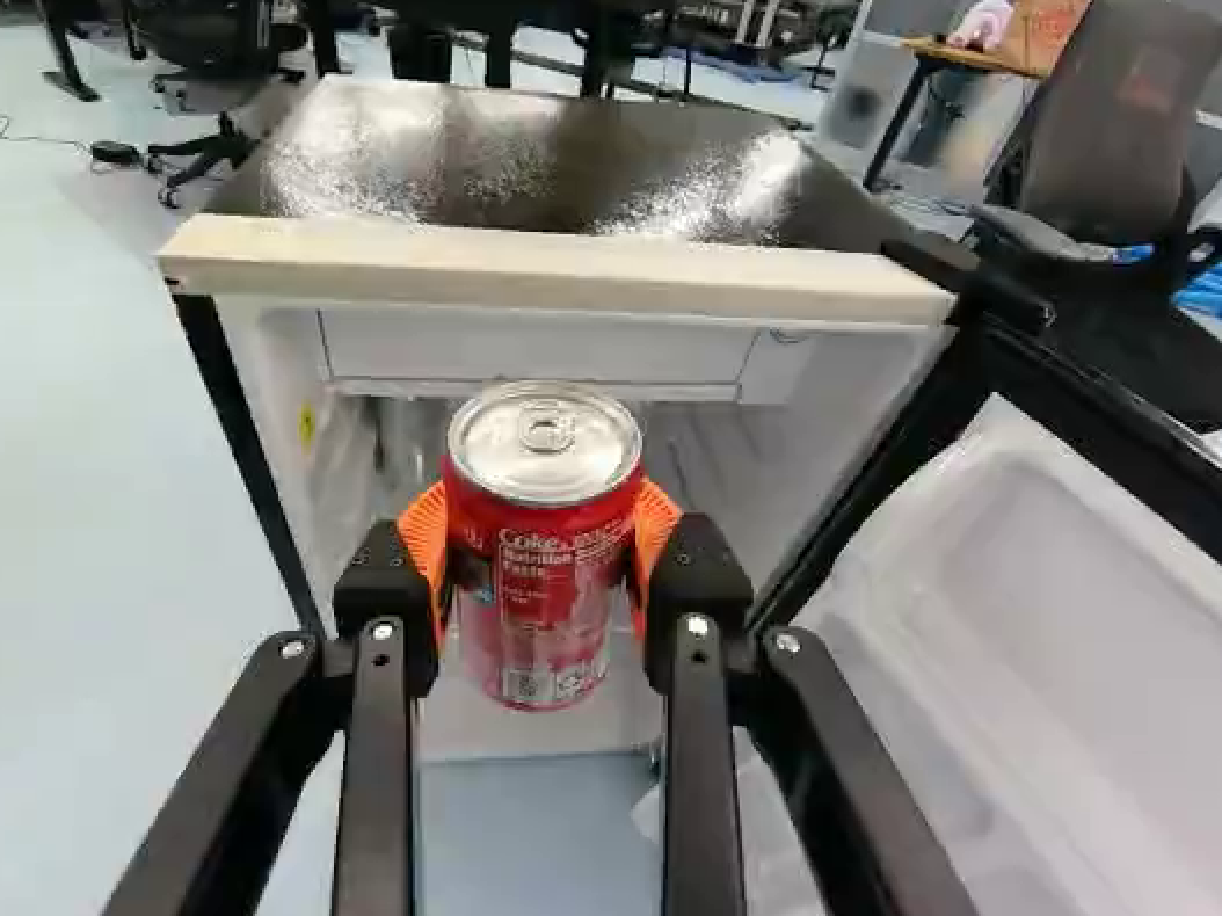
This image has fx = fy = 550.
Q: Can you tell how far the red can at pixel 527,613 is from the camera? (Unit: centimeters)
A: 14.7 cm
Q: Can you estimate how wide the red can at pixel 527,613 actually is? (Unit: centimeters)
A: 4.7 cm
Q: Work out how long the red can at pixel 527,613 is. (Unit: centimeters)
A: 9.7 cm
